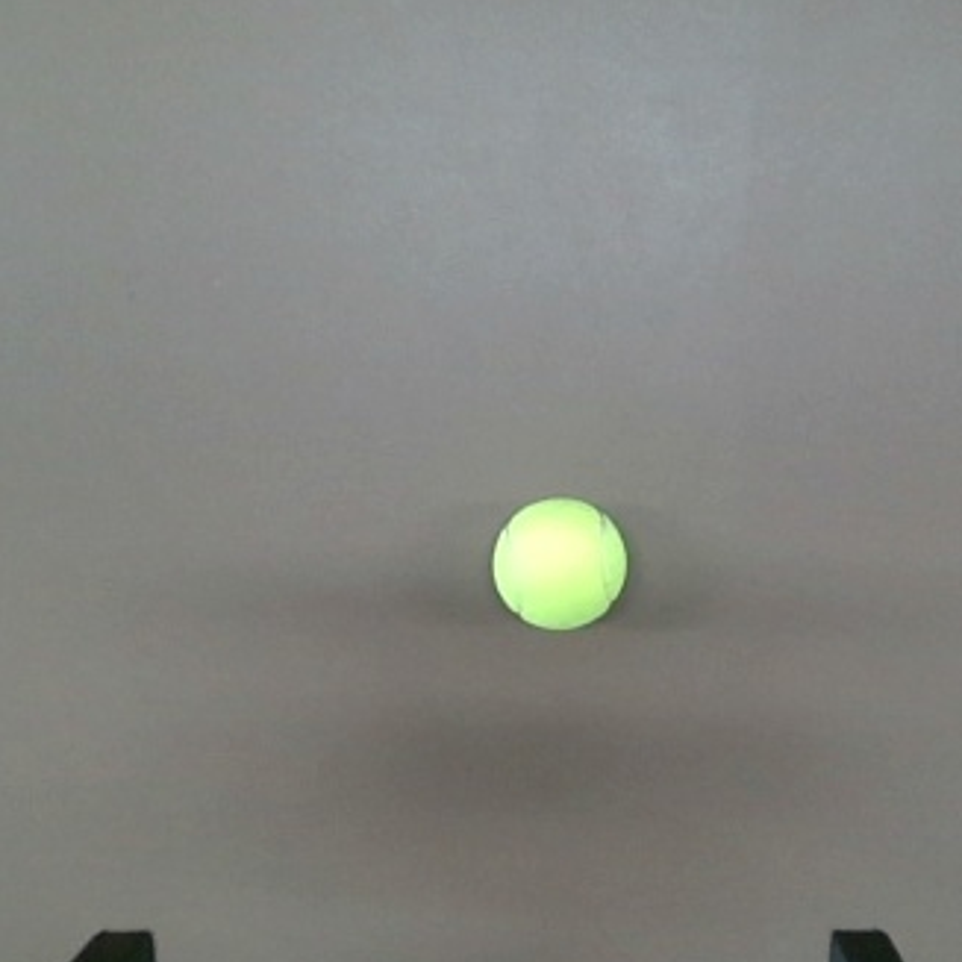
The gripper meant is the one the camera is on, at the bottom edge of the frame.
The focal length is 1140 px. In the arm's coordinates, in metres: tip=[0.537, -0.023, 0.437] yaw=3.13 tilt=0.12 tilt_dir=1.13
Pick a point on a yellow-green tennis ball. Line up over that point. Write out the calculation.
Yellow-green tennis ball: pixel (563, 563)
Spot straight below the gripper: (589, 477)
Offset right in the image ≈ -0.011 m
Offset up in the image ≈ -0.033 m
Image right, in the arm's axes = (cos(yaw), sin(yaw)) = (cos(3.13), sin(3.13)) = (-1.000, 0.012)
Image up, in the arm's axes = (-sin(yaw), cos(yaw)) = (-0.012, -1.000)
Move = offset right × image right + offset up × image up = -0.011 × (-1.000, 0.012) + (-0.033) × (-0.012, -1.000) = (0.011, 0.033) m
Target = tip + move = (0.537, -0.023) + (0.011, 0.033) = (0.548, 0.010) m
Length of the move = √(0.011² + 0.033²) = 0.035 m
Already lined up (within 0.02 m)? 0.035 ≥ 0.02, so no
